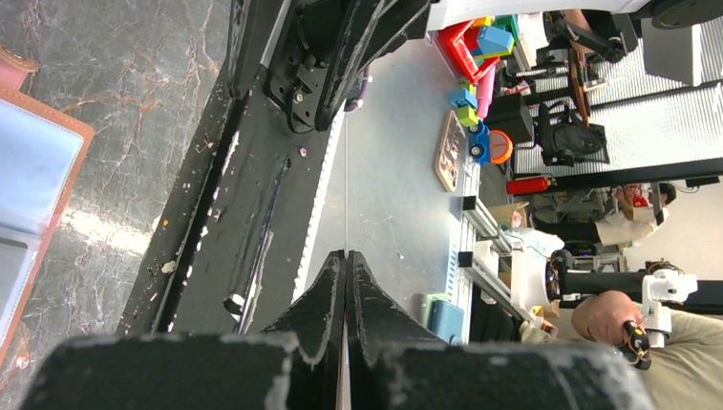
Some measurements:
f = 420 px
camera-to-spot at pixel (191, 378) distance: 31 millimeters
the spot at pixel (114, 272) or the spot at pixel (627, 129) farther away: the spot at pixel (627, 129)
how much farther the spot at pixel (636, 163) is than the spot at pixel (239, 49): 3478 millimeters
the spot at pixel (114, 272)–the spot at pixel (239, 49) distance: 205 millimeters
the spot at pixel (191, 378)–the spot at pixel (475, 175) distance: 893 millimeters
the spot at pixel (475, 175) z-depth: 883 millimeters
the spot at pixel (722, 339) depth estimate: 754 millimeters
straight-line distance the spot at pixel (636, 163) to the spot at pixel (627, 129): 307 millimeters
